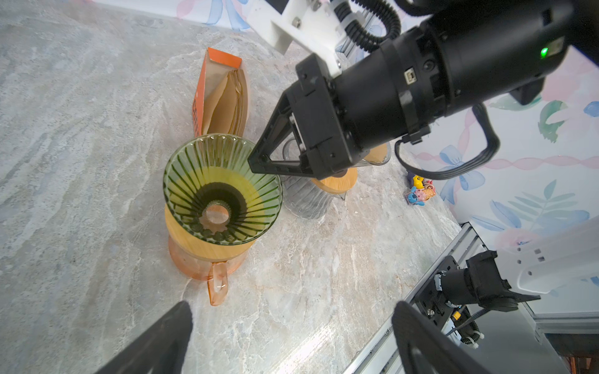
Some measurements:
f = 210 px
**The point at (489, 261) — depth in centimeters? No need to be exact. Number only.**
37

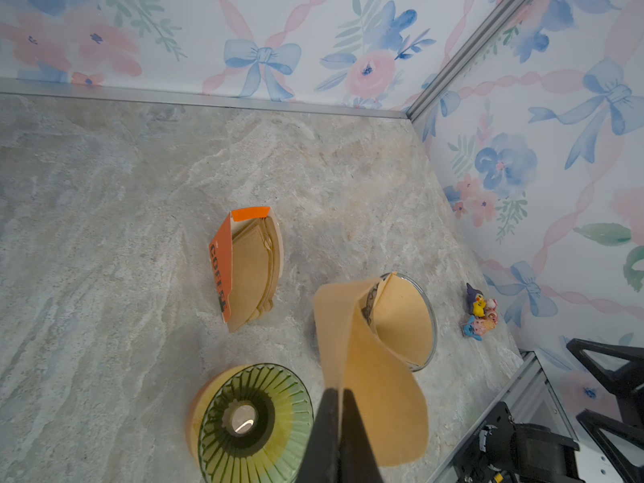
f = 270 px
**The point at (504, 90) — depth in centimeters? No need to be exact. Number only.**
64

